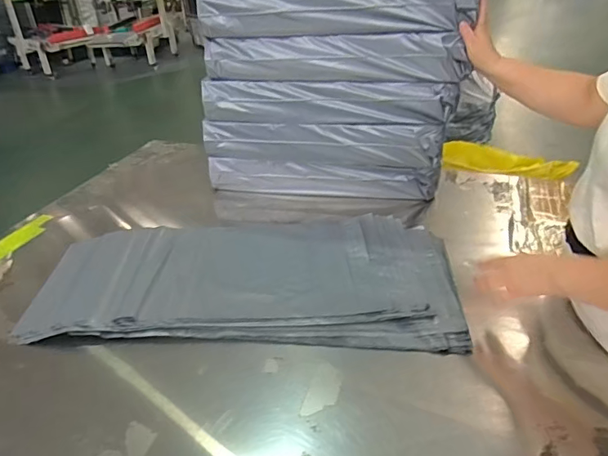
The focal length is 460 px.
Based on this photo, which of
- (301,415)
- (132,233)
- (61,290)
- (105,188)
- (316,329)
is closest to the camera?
(301,415)

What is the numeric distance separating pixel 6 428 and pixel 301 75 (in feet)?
3.128

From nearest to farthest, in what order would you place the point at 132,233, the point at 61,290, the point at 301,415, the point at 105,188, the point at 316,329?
the point at 301,415
the point at 316,329
the point at 61,290
the point at 132,233
the point at 105,188

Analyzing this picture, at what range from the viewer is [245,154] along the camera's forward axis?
129.5 cm

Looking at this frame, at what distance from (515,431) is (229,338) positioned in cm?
47.2

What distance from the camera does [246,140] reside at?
127.1cm

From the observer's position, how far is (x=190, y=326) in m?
0.853

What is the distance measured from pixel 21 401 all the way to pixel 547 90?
3.908 ft

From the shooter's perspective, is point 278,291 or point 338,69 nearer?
point 278,291

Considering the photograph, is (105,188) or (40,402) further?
(105,188)

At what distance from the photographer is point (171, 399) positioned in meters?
0.727

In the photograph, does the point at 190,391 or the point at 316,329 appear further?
the point at 316,329

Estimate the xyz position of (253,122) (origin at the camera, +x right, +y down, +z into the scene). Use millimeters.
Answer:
(-138, -288, 1236)

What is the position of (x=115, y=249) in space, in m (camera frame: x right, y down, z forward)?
(-0.436, 0.050, 1.021)

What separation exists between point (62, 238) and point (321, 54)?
2.738ft

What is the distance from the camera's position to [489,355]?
0.832m

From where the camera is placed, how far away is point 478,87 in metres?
2.171

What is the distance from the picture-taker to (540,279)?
0.758 meters

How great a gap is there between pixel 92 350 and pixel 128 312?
0.101 m

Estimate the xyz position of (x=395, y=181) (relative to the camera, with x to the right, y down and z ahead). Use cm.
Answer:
(23.9, -12.2, 123.6)

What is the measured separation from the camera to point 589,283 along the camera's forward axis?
70.3 centimetres

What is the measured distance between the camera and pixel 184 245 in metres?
1.069

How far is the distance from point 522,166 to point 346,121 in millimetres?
622
